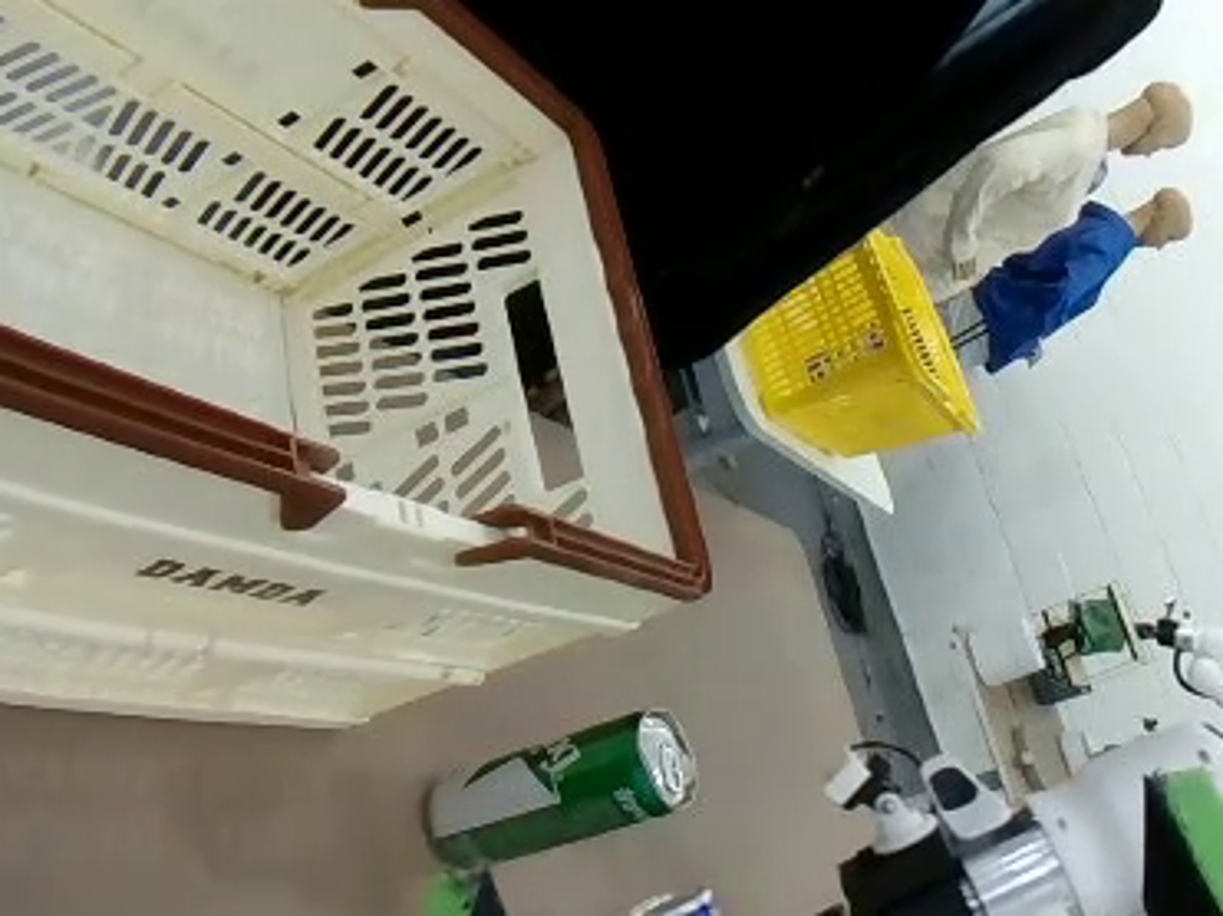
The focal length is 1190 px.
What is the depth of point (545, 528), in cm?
38.3
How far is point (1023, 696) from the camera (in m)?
2.879
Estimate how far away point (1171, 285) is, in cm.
447.7
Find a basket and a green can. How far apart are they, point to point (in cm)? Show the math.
Basket: at (153, 242), depth ≈ 53.3 cm
Green can: at (614, 775), depth ≈ 54.2 cm
Gap in the image plane ≈ 34.7 cm
Depth gap = 54.2 - 53.3 = 0.9 cm
Total distance = √(gap in the image plane² + depth gap²) = √(34.7² + 0.9²) = 34.7 cm
